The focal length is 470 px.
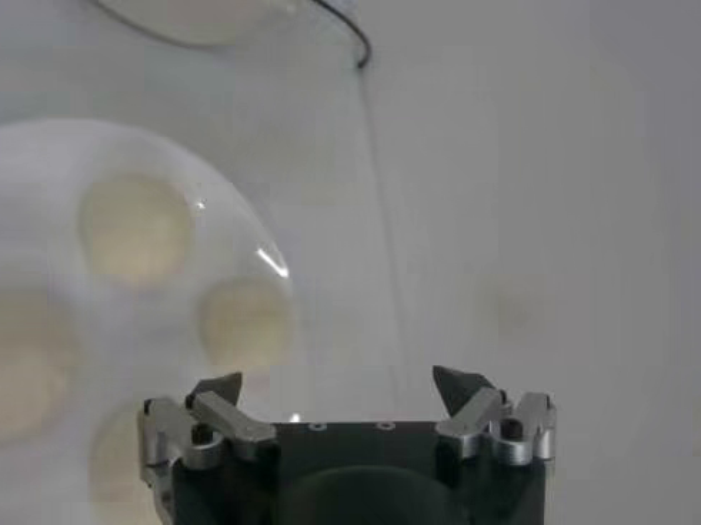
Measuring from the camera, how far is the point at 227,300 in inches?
15.18

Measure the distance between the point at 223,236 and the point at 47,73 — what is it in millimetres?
170

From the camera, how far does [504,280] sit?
53.2 cm

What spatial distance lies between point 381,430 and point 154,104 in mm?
339

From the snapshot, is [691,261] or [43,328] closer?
[43,328]

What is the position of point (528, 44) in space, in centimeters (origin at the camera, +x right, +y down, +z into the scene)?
(19.9, -24.3, 54.2)

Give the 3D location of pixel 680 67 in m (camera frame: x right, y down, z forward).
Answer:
(0.306, -0.181, 0.458)

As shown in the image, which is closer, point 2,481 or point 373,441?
point 373,441

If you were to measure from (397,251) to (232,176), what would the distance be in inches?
10.16

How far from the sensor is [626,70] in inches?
19.04

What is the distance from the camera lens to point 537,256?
20.24 inches

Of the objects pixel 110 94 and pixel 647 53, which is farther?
pixel 647 53

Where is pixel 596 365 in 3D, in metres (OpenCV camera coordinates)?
(0.241, 0.102, 0.475)

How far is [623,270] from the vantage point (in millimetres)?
468

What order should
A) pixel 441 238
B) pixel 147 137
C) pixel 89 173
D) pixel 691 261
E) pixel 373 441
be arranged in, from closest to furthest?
pixel 373 441 → pixel 89 173 → pixel 147 137 → pixel 691 261 → pixel 441 238

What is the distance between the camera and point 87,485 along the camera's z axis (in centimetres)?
27.5

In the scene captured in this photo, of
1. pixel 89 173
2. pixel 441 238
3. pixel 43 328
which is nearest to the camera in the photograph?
pixel 43 328

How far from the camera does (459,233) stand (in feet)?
1.861

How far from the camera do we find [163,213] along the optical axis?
13.98 inches

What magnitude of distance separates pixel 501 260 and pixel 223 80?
1.147ft

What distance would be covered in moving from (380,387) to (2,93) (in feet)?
1.444

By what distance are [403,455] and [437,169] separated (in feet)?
1.583

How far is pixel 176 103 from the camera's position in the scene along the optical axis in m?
0.400
